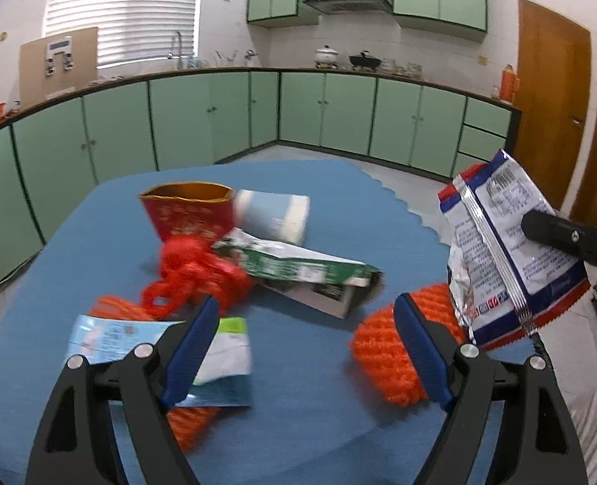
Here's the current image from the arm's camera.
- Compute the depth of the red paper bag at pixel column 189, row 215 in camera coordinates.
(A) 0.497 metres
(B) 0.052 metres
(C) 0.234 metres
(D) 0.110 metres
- C
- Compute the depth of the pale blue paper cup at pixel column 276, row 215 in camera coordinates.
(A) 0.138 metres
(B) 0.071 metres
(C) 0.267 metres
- C
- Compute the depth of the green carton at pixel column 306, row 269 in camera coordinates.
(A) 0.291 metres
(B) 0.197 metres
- B
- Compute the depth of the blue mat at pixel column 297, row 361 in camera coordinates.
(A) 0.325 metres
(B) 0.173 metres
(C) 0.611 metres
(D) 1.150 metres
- B
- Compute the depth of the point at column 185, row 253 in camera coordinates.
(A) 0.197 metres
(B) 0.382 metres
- A
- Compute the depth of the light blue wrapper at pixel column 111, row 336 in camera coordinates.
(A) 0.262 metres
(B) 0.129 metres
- B
